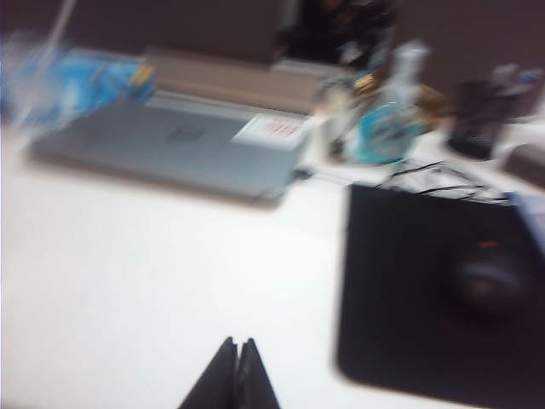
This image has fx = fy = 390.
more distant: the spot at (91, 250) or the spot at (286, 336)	the spot at (91, 250)
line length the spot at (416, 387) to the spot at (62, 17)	59 cm
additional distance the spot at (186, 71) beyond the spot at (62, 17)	27 cm
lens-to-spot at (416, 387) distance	26 cm
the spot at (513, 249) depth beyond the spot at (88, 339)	13 cm
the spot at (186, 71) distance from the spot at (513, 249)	66 cm
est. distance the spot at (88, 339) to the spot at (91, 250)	10 cm
